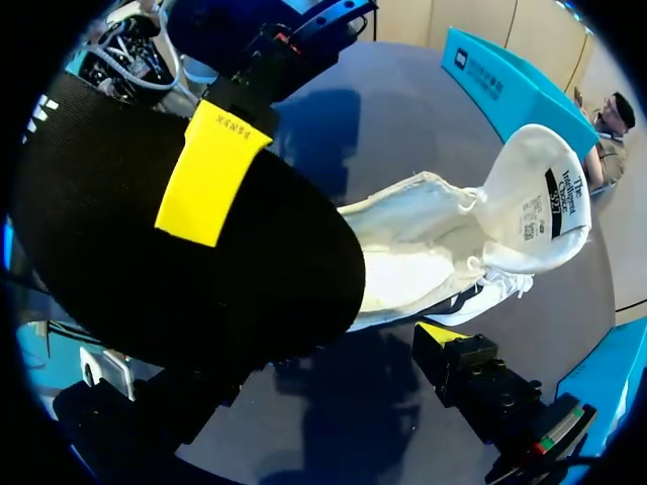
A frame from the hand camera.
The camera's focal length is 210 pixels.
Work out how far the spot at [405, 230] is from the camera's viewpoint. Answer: Approximately 16.0 cm
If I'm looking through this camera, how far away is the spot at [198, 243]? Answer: Approximately 5.3 cm
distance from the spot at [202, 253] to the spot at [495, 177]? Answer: Approximately 14.5 cm
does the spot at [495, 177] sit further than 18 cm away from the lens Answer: No
